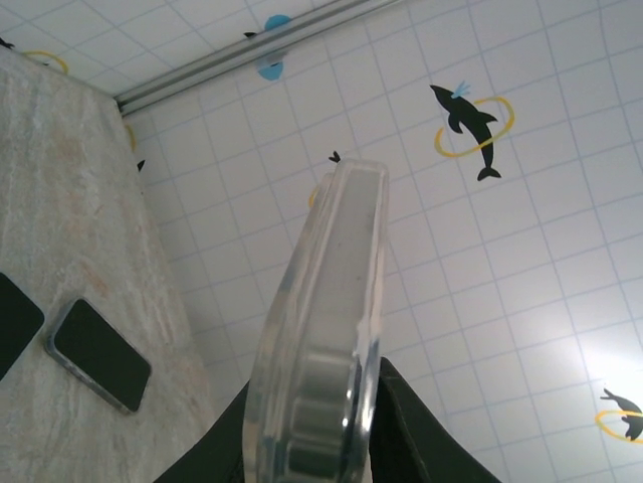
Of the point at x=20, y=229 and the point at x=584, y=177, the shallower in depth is the point at x=20, y=229.
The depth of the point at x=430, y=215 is 67.9 centimeters.
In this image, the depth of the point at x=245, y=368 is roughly 74.2 centimeters.
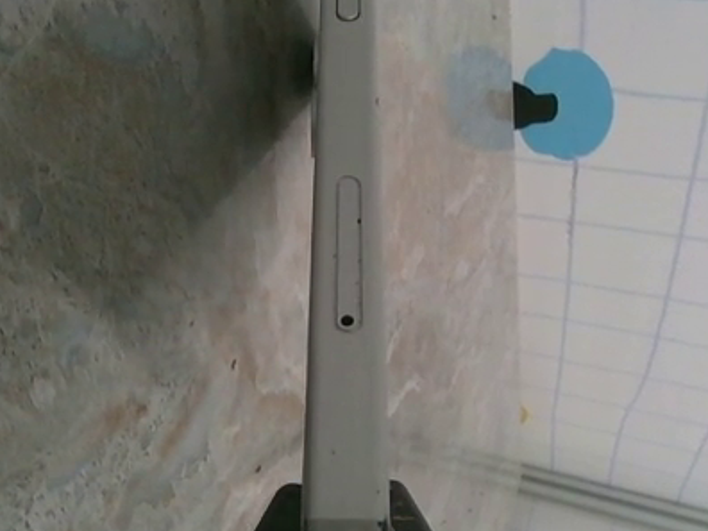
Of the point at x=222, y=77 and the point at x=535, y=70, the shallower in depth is the point at x=222, y=77.
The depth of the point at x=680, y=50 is 39.1 centimeters.
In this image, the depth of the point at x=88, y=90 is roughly 10.7 centimeters.
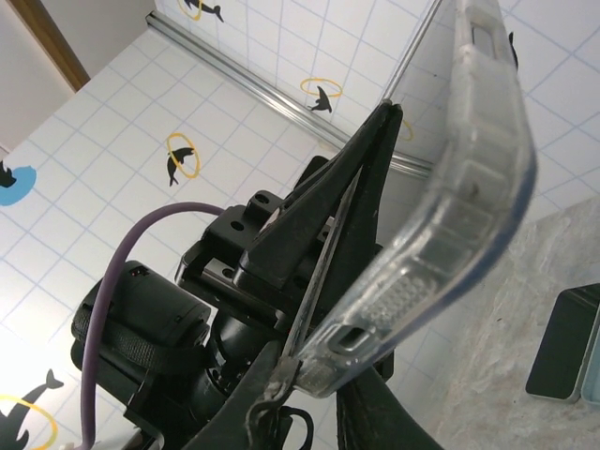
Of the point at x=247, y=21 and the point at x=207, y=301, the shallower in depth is the point at x=207, y=301.
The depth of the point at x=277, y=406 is 6.4 centimeters.
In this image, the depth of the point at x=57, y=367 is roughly 65.1 centimeters.
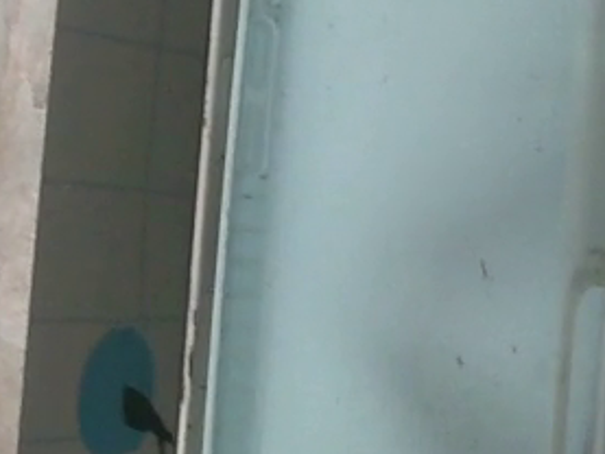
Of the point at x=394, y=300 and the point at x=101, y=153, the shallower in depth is the point at x=394, y=300.
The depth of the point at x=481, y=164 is 11.3 centimeters.
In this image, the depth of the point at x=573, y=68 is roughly 10.2 centimeters.
